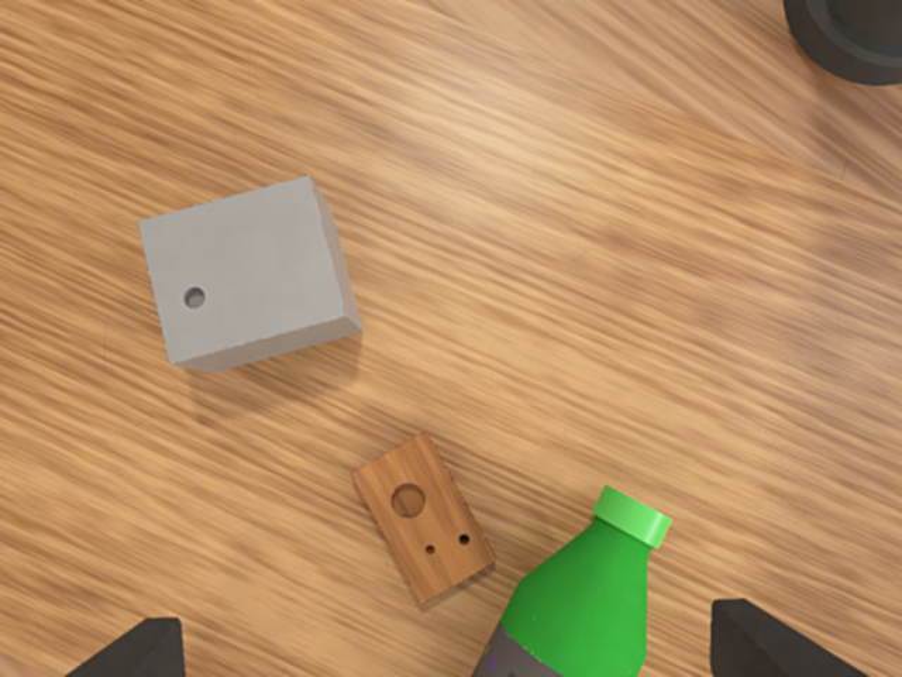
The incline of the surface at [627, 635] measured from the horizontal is 38°.
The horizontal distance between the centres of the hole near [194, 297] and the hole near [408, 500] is 12 cm.
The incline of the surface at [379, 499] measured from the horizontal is 0°.
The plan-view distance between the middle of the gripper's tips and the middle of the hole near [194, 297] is 14 cm.
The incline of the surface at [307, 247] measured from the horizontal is 0°.
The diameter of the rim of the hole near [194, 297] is 1 cm.
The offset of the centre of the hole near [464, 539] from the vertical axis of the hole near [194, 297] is 15 cm.
